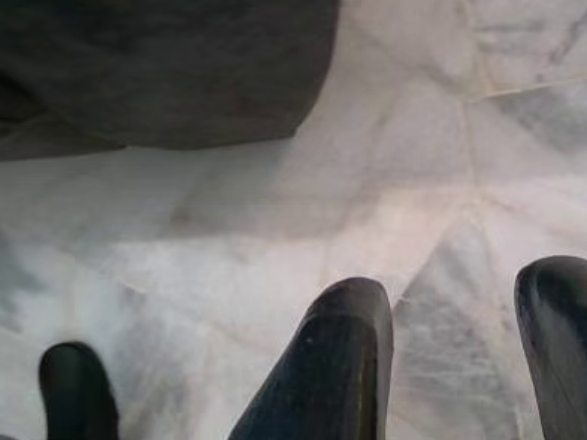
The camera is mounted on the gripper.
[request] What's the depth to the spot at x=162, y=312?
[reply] 64.8 centimetres
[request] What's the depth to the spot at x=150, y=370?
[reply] 64.6 centimetres
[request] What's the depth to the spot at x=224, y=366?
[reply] 63.4 centimetres
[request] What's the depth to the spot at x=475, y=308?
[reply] 60.1 centimetres
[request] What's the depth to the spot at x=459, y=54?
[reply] 62.9 centimetres
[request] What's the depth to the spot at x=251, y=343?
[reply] 63.0 centimetres
